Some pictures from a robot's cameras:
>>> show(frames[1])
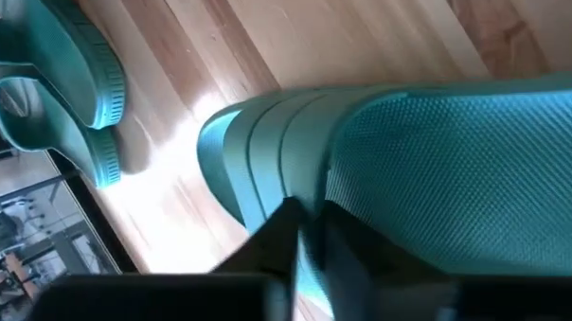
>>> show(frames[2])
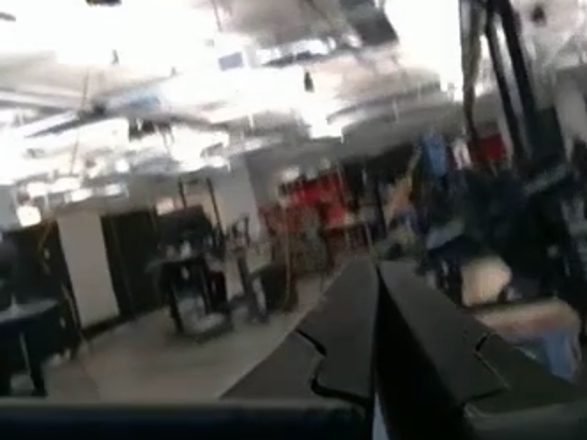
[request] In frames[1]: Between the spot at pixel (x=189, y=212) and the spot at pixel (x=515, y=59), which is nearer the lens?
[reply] The spot at pixel (x=515, y=59) is nearer.
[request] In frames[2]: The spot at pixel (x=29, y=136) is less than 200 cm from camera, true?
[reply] Nope.
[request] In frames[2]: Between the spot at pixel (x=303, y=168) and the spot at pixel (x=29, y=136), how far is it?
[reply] Straight line: 248.8 cm.
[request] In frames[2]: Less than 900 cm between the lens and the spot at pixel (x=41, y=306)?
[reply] Yep.
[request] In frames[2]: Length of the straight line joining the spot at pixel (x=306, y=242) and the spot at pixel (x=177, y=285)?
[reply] It comes to 128.6 cm.
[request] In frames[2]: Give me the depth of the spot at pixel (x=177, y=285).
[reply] The camera is 555.2 cm from the spot at pixel (x=177, y=285).
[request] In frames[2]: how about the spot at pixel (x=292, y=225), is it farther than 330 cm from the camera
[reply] Yep.
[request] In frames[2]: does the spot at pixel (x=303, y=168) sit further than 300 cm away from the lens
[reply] Yep.
